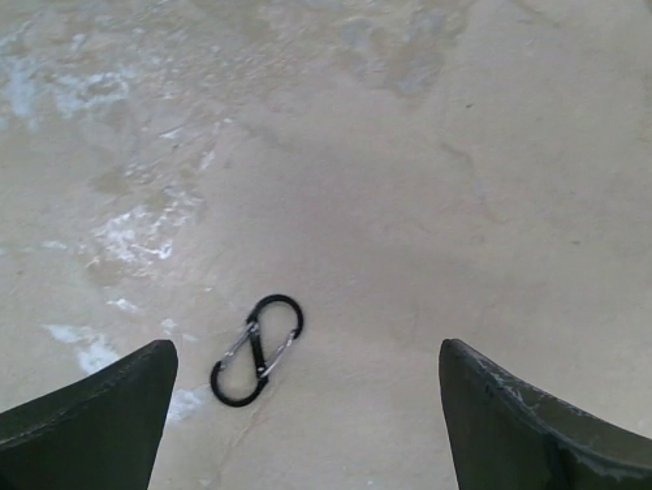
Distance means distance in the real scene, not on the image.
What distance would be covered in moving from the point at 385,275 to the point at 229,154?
0.281 feet

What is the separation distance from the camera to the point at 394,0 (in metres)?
0.234

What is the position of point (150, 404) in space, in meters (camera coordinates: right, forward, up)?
(-0.043, 0.124, -0.039)

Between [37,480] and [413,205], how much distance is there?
0.180 m

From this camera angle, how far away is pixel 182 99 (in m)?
0.220

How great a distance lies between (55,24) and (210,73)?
0.220 feet

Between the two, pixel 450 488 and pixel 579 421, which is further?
pixel 450 488

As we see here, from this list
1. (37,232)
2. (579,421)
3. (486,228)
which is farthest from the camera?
(486,228)

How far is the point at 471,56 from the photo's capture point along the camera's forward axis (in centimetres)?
23.6

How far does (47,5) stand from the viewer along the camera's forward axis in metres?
0.217

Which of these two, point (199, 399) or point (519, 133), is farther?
point (519, 133)

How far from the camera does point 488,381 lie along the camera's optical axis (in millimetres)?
105

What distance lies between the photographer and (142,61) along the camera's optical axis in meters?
0.220

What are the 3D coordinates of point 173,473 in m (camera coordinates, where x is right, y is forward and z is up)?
(-0.063, 0.206, -0.095)

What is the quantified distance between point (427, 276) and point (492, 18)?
4.92 inches

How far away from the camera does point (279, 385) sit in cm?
21.4

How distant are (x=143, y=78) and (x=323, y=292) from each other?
0.391ft

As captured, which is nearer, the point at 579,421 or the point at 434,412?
the point at 579,421

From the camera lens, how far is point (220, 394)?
0.688 ft

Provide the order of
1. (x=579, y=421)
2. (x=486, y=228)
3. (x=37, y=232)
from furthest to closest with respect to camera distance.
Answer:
(x=486, y=228) > (x=37, y=232) > (x=579, y=421)

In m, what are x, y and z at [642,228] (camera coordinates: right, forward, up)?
(0.151, 0.238, 0.008)

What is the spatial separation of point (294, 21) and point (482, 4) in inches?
3.48

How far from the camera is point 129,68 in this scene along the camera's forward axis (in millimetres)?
219
